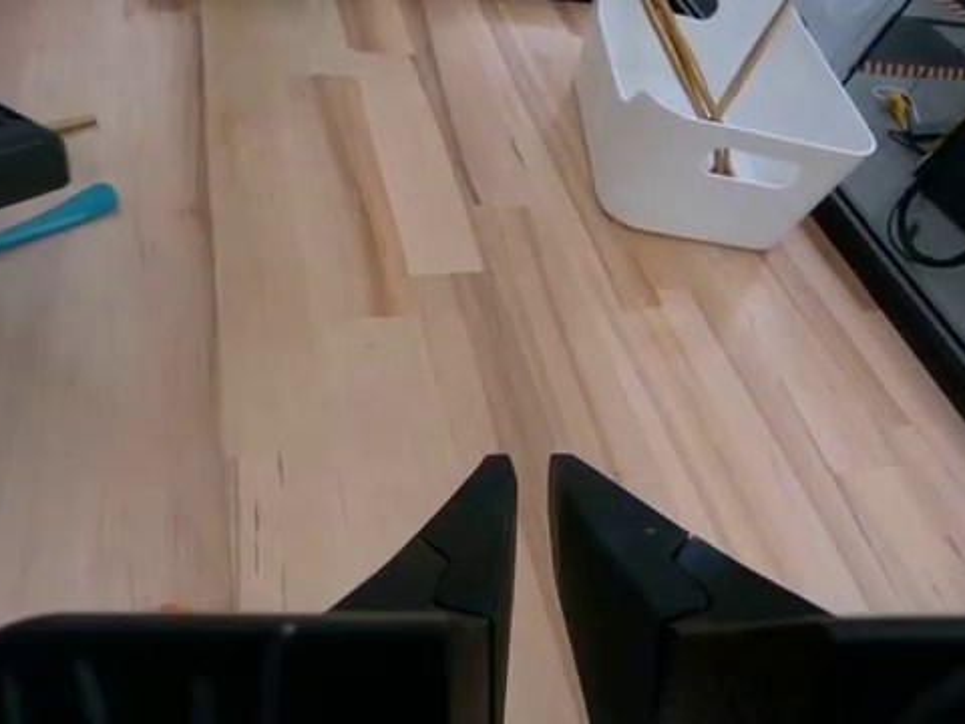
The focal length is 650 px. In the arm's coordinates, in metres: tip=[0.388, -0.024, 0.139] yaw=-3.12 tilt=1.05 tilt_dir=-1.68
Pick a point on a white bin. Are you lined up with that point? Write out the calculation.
White bin: at (632, 131)
Spot straight below the gripper: (417, 685)
Gap right in the picture ≈ 0.093 m
Gap up in the picture ≈ 0.267 m
Picture right, in the arm's axes = (cos(yaw), sin(yaw)) = (cos(-3.12), sin(-3.12)) = (-1.000, -0.022)
Picture up, in the arm's axes = (-sin(yaw), cos(yaw)) = (0.022, -1.000)
Move = gap right · picture right + gap up · picture up = 0.093 · (-1.000, -0.022) + 0.267 · (0.022, -1.000) = (-0.087, -0.269) m
Target = tip + move = (0.388, -0.024) + (-0.087, -0.269) = (0.301, -0.293) m
Distance to move = √((-0.087)² + (-0.269)²) = 0.283 m
Lined up (within 0.02 m)? 0.283 ≥ 0.02, so no
